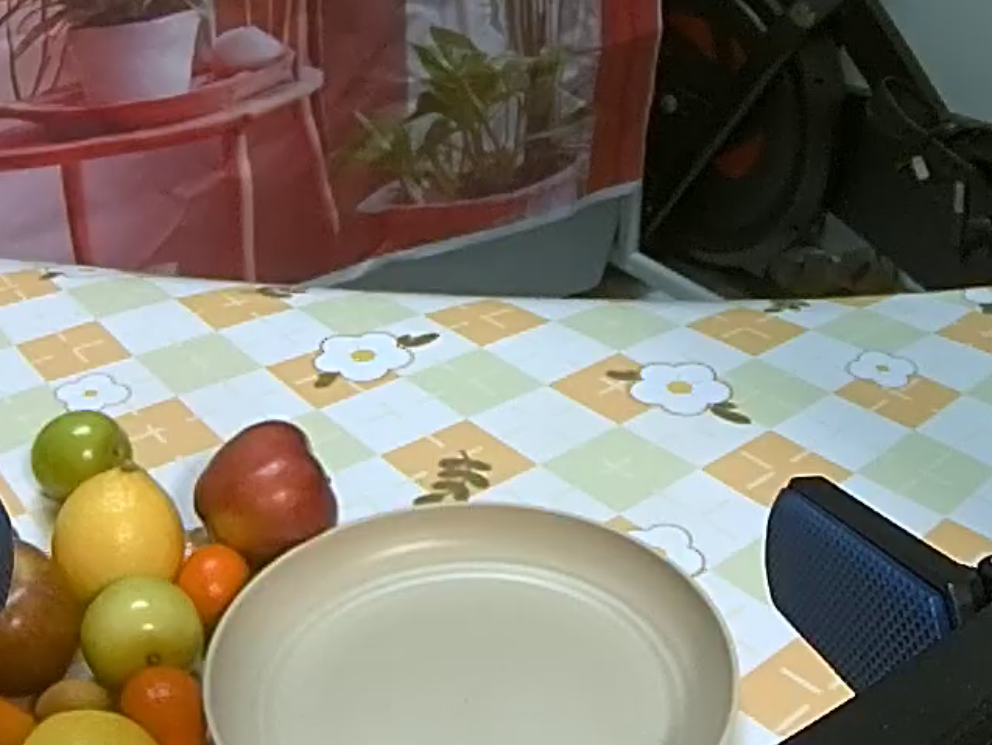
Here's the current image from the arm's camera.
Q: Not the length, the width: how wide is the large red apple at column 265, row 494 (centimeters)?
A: 5.4
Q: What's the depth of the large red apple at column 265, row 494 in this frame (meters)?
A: 0.466
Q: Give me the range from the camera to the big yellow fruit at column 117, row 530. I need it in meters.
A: 0.443
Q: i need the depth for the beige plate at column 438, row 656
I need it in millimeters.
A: 434
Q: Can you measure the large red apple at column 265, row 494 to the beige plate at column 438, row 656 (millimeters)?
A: 96
